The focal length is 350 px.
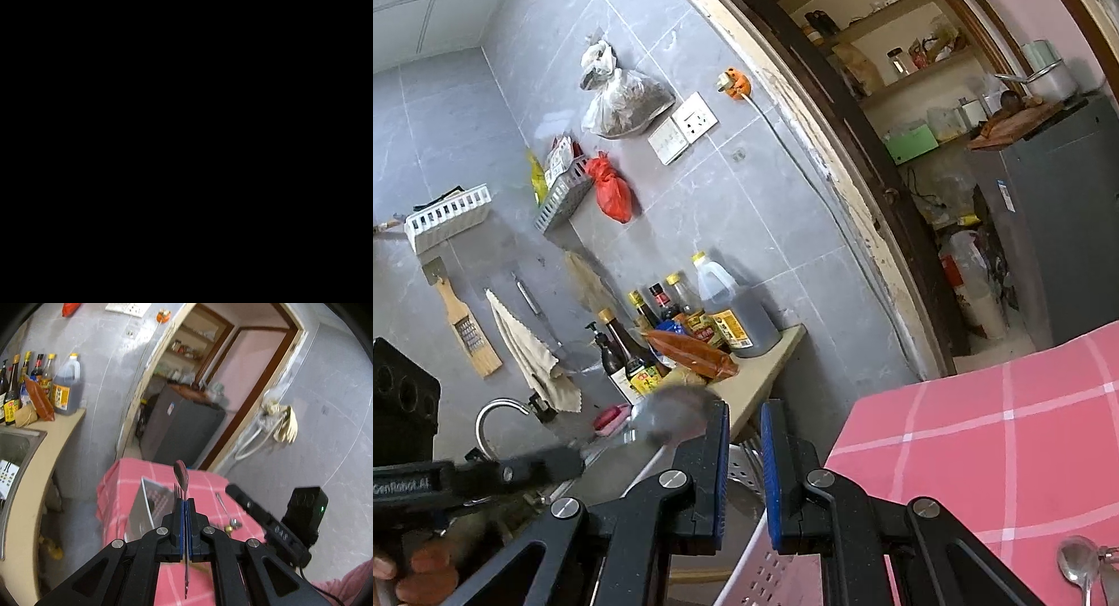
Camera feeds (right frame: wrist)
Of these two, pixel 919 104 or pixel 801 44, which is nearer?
pixel 801 44

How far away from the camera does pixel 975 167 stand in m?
1.03

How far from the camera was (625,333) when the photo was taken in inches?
32.00

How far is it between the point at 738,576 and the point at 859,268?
0.61m

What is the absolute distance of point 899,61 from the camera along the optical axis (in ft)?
4.45

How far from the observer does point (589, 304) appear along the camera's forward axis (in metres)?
0.97

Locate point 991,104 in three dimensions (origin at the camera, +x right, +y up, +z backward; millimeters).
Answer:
(1166, 966, -1155)

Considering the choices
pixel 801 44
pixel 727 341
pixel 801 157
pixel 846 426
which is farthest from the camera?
pixel 801 44

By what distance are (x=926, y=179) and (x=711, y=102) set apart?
4.842 feet

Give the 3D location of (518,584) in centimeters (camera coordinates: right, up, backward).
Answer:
(-4.5, -5.5, -4.0)

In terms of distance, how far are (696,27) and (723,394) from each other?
765 mm

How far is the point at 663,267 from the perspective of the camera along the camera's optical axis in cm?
90.0

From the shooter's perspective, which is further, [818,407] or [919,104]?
[919,104]

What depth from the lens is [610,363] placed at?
33.57 inches

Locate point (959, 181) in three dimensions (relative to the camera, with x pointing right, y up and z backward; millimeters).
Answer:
(1111, 650, -1498)

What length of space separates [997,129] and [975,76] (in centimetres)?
89.7

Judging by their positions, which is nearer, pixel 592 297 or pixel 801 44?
pixel 592 297

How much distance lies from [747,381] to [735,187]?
15.53 inches

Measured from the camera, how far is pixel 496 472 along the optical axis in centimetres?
12.1

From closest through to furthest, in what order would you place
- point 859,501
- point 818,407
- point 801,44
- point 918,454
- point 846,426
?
point 859,501 < point 918,454 < point 846,426 < point 818,407 < point 801,44

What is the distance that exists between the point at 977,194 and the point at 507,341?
70.51 inches

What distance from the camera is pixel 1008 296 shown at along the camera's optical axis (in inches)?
51.53

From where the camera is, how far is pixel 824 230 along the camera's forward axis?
660 millimetres
